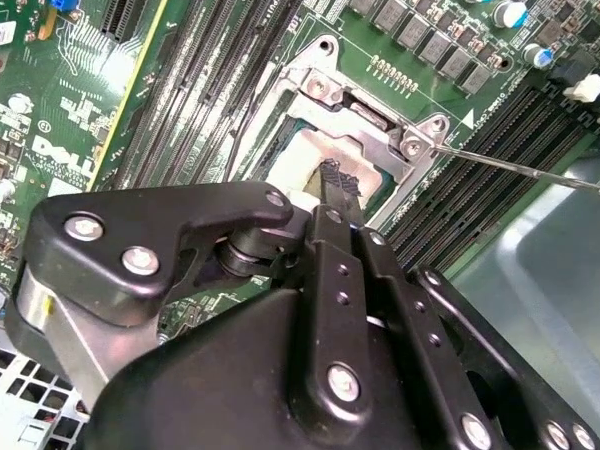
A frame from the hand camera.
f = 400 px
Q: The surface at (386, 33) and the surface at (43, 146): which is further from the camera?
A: The surface at (43, 146)
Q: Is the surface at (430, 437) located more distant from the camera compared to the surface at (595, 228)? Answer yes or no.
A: No
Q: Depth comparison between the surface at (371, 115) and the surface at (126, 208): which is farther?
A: The surface at (371, 115)
